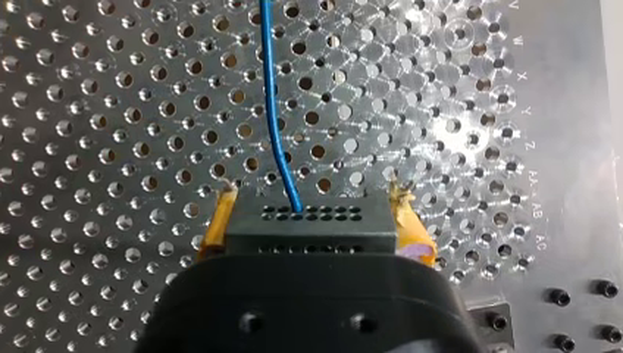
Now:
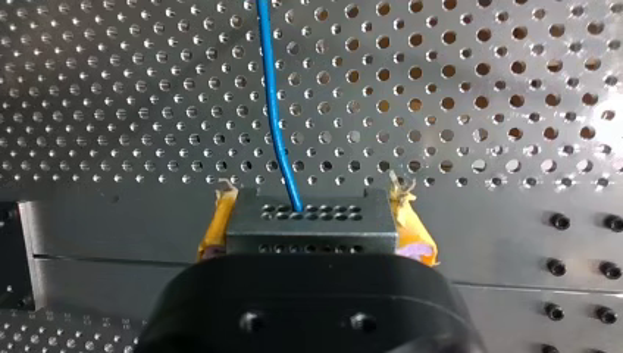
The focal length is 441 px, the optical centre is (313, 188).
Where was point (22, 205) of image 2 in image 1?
out of view
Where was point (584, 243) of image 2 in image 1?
out of view
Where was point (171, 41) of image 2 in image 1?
out of view
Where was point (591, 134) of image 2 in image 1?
hidden
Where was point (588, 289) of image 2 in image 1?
out of view
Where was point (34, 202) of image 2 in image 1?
out of view
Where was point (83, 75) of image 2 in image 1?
out of view
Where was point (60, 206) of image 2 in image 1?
out of view
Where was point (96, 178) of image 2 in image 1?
out of view
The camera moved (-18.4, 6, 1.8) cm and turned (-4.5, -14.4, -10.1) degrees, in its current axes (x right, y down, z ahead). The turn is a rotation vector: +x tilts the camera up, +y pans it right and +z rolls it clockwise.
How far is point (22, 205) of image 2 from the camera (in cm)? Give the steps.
Match in image 1: out of view, so can't triangulate
Depth ~ 40.9 cm
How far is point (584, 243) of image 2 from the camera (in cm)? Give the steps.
Match in image 1: out of view, so can't triangulate
Depth ~ 29.4 cm
